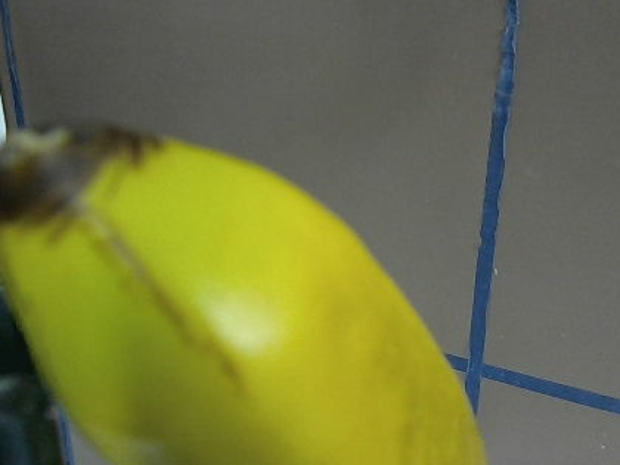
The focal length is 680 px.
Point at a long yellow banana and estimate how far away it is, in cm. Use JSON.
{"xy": [214, 326], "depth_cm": 8.8}
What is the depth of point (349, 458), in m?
0.099
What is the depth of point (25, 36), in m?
0.532
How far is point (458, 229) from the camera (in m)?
0.410
